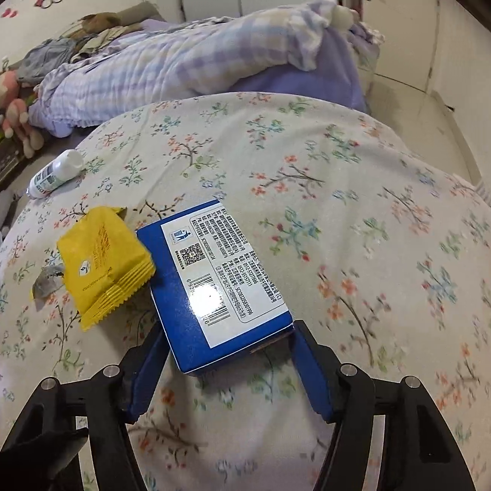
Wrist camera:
- Given that the yellow wrapper won't move, must the box at (217, 302) go left or right to reach it?
- left
- To get the bottle over to the box at (217, 302), would it have to move closer to the camera or farther from the camera?
- closer
- For the floral cloth at (397, 266), the stationary target, which direction must the box at (217, 302) be moved horizontally in the image?
- right
- To get to the bottle, what vertical direction in the photo does the floral cloth at (397, 266) need to move in?
- up
- In the frame, is the box at (217, 302) to the right or to the left of the bottle?
- right
- If the bottle were slid to the box at (217, 302), which way would it move in the image, down or up?
- down
- Suppose the fingers open to 10 centimeters. Is the box at (217, 302) too wide to slip between them? Return a boolean.
- false
- What is the depth of the yellow wrapper relative to the bottle, as seen from the camera: farther or closer?
- closer
